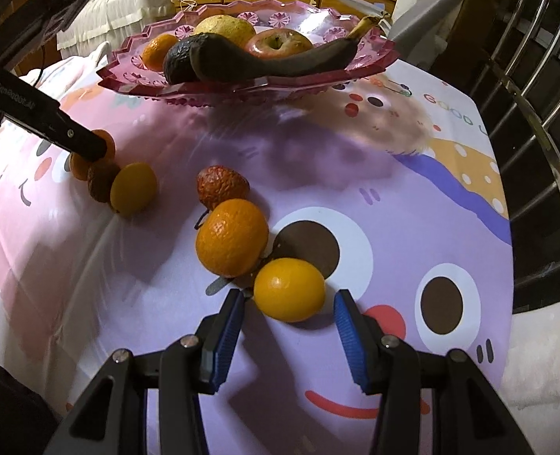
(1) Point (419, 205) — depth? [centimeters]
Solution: Its depth is about 16.2 cm.
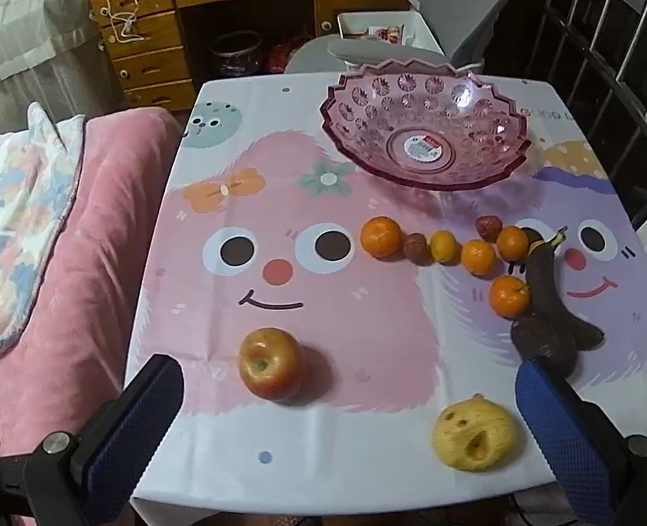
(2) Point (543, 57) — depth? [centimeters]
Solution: Its depth is about 81.5 cm.
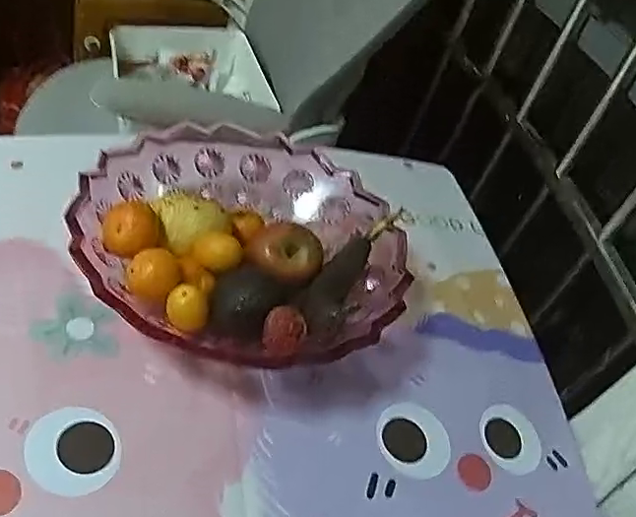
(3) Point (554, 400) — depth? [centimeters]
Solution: Its depth is about 55.4 cm.
